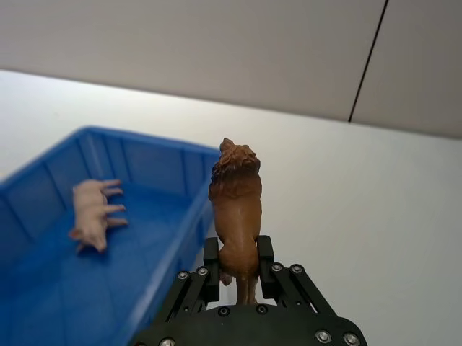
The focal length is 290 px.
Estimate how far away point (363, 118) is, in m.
0.49
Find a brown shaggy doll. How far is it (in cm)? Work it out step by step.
Location: (235, 202)
Edges: (214, 220), (260, 220)
Apparent size = 260 - 214 = 46 px
Real size ~ 2.8 cm
Depth = focal length * real size / apparent size = 290 * 2.8 / 46 = 17.7 cm
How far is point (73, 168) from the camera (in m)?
0.31
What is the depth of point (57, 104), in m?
0.52
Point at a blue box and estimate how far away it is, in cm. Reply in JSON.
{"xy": [144, 161], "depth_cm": 32.5}
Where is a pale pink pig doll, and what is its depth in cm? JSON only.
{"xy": [94, 215], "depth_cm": 28.1}
